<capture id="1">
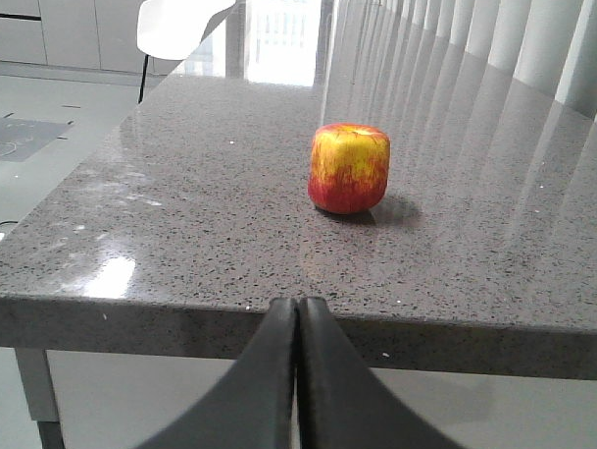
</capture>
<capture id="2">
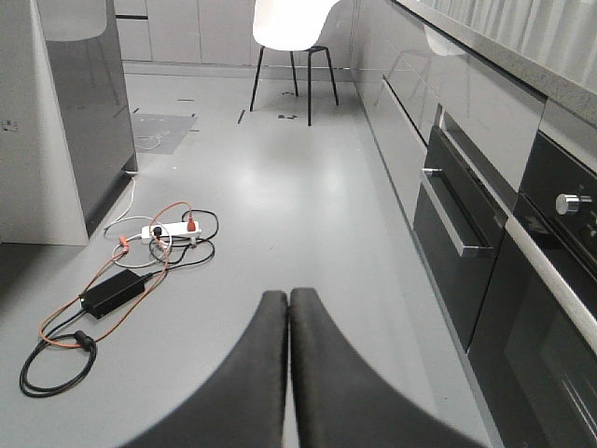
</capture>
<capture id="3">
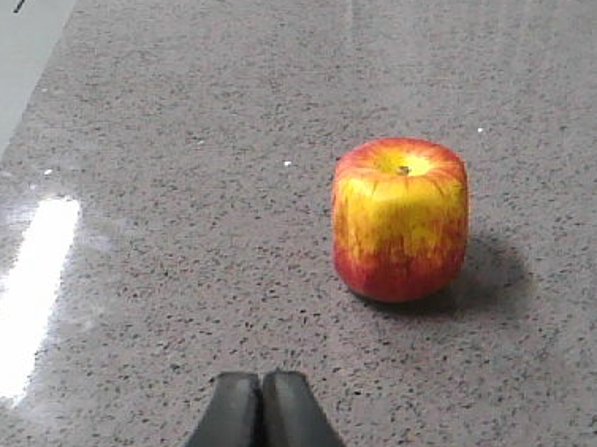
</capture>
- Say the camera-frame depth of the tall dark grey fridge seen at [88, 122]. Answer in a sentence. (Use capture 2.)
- It's about 177.6cm away.
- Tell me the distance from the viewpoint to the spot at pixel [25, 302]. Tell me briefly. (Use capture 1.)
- Roughly 27.2cm from the viewpoint.
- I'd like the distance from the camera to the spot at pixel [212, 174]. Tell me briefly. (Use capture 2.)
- Close to 235.0cm.
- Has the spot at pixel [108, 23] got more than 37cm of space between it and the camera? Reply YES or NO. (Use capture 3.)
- YES.
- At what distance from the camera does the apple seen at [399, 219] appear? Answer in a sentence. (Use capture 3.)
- The camera is 34.2cm from the apple seen at [399, 219].
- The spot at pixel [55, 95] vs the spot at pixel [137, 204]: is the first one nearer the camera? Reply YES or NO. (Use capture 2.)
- YES.
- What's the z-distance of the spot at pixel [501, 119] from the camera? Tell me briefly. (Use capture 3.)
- Somewhere near 52.0cm.
